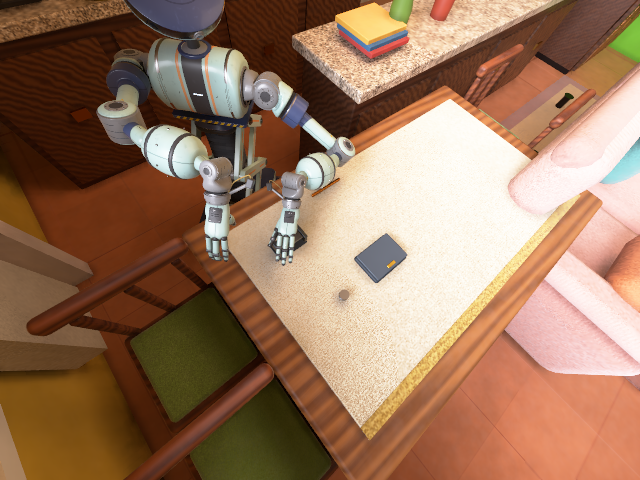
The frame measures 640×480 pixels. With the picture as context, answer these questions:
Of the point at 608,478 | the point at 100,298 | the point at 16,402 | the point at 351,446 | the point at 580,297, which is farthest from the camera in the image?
the point at 608,478

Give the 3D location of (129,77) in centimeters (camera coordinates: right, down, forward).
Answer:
(-58.6, -50.0, 80.3)

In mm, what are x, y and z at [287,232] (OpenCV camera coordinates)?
(-107, -25, 859)

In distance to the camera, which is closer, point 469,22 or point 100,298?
point 100,298

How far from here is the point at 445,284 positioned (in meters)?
1.00

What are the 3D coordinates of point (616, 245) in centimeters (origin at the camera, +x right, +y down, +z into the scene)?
(169.9, 3.2, 149.4)

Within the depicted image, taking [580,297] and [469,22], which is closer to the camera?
[580,297]

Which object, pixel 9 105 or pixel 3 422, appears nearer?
pixel 3 422

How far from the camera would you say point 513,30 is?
191.3 centimetres

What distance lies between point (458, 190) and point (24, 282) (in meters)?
1.81

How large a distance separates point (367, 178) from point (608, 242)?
1.50 metres

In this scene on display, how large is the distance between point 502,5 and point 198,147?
2.25 metres

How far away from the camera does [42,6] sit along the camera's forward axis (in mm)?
1165

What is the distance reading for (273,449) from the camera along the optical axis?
2.986 feet

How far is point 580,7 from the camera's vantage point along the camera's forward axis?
2.79 m

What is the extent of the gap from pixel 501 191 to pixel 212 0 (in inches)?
52.71

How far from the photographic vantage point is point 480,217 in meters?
1.16

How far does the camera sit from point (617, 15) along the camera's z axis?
103.81 inches

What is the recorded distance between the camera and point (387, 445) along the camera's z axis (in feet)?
2.55

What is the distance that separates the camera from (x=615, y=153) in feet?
3.14

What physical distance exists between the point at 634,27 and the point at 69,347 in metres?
6.36

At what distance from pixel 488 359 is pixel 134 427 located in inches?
79.02

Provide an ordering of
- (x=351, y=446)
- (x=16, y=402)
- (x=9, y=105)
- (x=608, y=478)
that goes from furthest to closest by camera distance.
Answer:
(x=608, y=478), (x=9, y=105), (x=16, y=402), (x=351, y=446)
